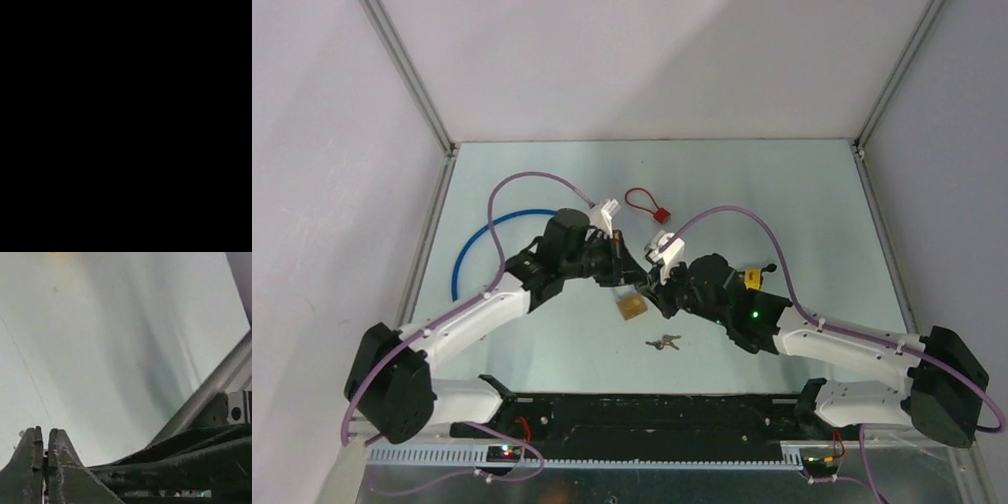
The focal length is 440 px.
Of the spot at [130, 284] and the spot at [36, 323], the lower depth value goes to the spot at [36, 323].
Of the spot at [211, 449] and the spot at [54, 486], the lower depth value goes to the spot at [54, 486].
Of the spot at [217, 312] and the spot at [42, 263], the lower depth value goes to the spot at [42, 263].
